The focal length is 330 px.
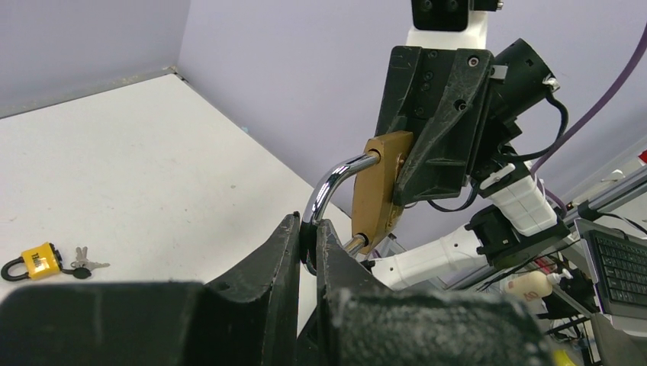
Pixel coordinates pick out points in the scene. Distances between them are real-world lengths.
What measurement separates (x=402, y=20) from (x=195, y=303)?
0.745m

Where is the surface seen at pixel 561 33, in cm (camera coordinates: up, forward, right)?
(28.4, 60.4, 44.5)

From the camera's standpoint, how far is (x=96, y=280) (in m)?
0.525

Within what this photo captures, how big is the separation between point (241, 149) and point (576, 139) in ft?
2.517

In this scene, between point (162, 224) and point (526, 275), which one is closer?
point (162, 224)

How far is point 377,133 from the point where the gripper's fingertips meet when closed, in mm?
96

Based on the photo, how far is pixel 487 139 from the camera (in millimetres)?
321

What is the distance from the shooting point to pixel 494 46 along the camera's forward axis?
659mm

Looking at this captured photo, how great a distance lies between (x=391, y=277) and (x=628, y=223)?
1.422 feet

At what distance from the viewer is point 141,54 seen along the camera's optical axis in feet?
2.746

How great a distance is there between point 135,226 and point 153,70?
1.687 ft

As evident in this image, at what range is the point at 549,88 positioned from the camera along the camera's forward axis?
10.98 inches

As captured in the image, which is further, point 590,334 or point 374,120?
point 590,334

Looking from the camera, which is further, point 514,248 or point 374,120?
point 374,120

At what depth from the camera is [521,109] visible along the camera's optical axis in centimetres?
29.5

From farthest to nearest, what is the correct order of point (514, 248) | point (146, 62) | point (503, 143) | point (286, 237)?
point (146, 62)
point (514, 248)
point (503, 143)
point (286, 237)

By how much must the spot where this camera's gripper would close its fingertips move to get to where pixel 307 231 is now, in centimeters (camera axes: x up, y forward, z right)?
(-0.1, -1.4, -0.1)

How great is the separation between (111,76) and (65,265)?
19.89 inches

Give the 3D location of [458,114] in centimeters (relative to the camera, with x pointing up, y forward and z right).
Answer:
(4.5, 20.3, 8.5)

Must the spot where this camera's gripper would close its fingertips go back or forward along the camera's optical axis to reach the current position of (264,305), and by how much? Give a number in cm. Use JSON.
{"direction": "back", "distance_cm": 9.5}

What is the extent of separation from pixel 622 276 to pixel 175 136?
95.8cm

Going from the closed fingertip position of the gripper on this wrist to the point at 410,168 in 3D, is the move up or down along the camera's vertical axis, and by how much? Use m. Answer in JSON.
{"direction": "up", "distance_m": 0.028}

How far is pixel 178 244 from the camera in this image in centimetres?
63.0

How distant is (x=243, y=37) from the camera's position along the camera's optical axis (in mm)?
839

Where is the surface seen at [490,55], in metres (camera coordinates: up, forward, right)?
(0.084, 0.208, 0.107)

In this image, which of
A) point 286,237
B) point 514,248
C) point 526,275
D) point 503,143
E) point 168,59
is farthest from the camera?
point 526,275

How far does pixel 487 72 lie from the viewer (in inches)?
8.25
